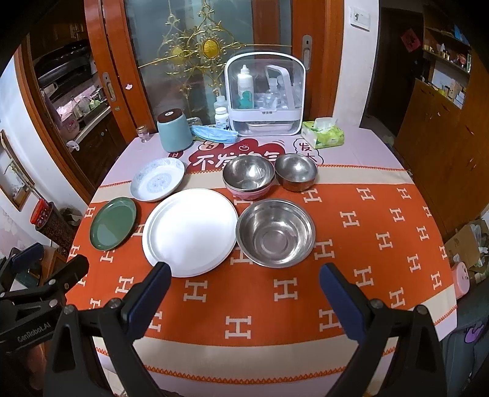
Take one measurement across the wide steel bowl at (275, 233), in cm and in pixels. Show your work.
Physical size ~ 14.9 cm
Edge pixels: (236, 233), (315, 233)
Size in the image = 315 - 236 = 79 px
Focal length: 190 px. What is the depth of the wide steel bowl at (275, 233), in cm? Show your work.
Distance = focal length * physical size / size in the image = 190 * 14.9 / 79 = 35.8 cm
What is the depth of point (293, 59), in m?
0.417
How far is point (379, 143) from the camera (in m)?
0.600
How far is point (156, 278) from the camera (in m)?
0.092
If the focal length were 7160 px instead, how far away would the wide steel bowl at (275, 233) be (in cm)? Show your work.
Distance = focal length * physical size / size in the image = 7160 * 14.9 / 79 = 1350.4 cm
